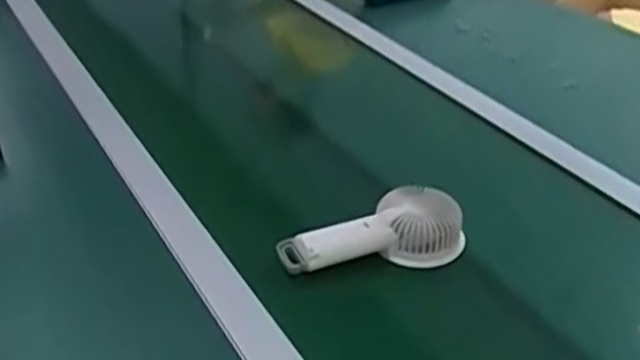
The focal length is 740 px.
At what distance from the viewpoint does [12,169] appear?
849 millimetres

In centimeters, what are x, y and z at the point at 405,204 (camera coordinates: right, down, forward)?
(8.0, 2.3, 69.6)

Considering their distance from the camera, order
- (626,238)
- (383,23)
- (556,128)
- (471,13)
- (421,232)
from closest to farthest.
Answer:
1. (421,232)
2. (626,238)
3. (556,128)
4. (383,23)
5. (471,13)

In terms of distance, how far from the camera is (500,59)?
103.4 cm

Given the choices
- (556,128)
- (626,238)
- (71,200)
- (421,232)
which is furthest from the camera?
(556,128)

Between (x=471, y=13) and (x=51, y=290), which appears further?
(x=471, y=13)

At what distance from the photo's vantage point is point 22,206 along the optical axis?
848 millimetres

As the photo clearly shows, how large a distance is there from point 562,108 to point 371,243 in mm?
416

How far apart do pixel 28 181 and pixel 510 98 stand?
24.62 inches

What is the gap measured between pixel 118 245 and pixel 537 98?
22.77 inches

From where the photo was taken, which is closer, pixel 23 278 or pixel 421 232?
pixel 421 232

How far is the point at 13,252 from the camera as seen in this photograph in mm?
880

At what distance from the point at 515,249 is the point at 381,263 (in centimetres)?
15.1

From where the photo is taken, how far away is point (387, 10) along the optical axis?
121.4 cm

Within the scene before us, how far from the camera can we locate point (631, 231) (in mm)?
770

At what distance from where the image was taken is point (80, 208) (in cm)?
88.0

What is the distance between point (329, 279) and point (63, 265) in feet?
1.341

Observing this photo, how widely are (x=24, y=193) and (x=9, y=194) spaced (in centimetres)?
1.7

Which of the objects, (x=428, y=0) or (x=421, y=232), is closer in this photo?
(x=421, y=232)

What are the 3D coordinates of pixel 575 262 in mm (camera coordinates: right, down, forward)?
(261, 84, 764)

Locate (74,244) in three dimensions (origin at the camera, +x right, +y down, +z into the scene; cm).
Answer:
(-30.4, 8.0, 91.3)

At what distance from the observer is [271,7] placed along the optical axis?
2.003 metres

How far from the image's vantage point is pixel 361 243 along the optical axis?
2.250 feet
